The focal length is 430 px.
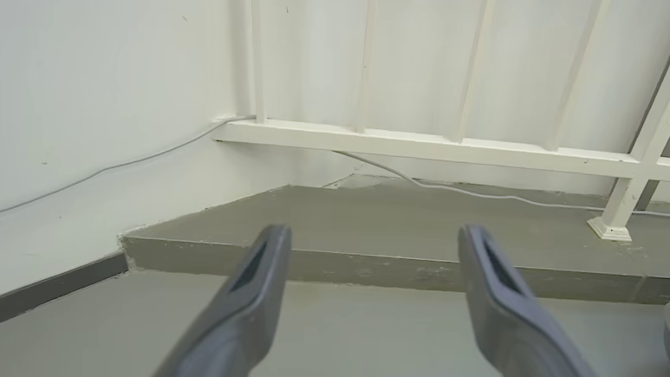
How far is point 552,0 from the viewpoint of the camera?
0.896 m

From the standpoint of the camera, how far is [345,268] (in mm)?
804

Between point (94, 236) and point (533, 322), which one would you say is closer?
point (533, 322)

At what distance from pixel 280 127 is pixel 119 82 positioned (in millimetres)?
277

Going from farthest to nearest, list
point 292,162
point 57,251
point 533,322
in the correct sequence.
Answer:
point 292,162, point 57,251, point 533,322

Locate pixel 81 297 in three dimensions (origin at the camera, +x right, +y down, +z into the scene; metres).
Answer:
(-0.448, 0.193, 0.752)

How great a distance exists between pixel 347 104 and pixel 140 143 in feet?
1.564

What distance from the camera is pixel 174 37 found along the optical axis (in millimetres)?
707

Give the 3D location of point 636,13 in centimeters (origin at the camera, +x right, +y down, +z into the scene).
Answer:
(66.9, -39.1, 90.6)

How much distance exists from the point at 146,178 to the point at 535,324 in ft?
2.602

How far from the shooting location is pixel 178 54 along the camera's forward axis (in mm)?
722

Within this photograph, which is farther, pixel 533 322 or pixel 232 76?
pixel 232 76

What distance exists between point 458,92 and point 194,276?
720mm

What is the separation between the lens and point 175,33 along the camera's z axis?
0.704 metres

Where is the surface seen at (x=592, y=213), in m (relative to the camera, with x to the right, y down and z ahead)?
(0.626, 0.060, 0.988)

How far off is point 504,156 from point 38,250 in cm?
84.0

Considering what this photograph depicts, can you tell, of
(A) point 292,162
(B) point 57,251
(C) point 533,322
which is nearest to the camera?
(C) point 533,322

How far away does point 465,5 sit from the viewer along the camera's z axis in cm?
92.0

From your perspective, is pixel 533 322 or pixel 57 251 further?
pixel 57 251

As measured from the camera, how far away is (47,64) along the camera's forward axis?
60.5cm

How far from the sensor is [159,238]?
794 mm

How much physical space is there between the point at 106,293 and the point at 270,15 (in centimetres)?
58.8

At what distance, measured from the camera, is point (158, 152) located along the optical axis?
0.767m
